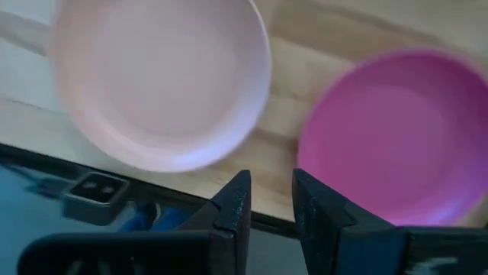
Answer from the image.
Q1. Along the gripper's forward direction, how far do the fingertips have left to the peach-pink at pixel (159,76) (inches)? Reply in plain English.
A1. The forward offset of the peach-pink at pixel (159,76) from the gripper's fingertips along the approach axis is 6.1 in.

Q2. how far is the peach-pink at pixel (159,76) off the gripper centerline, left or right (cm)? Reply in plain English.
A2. The horizontal offset in the image from the tool tip to the peach-pink at pixel (159,76) is 9.9 cm to the left.

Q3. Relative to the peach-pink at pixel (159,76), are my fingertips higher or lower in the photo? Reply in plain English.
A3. In the photo, the fingertips appear lower than the peach-pink at pixel (159,76).

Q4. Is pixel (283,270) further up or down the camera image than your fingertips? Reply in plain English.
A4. In the camera image, pixel (283,270) appears further down.

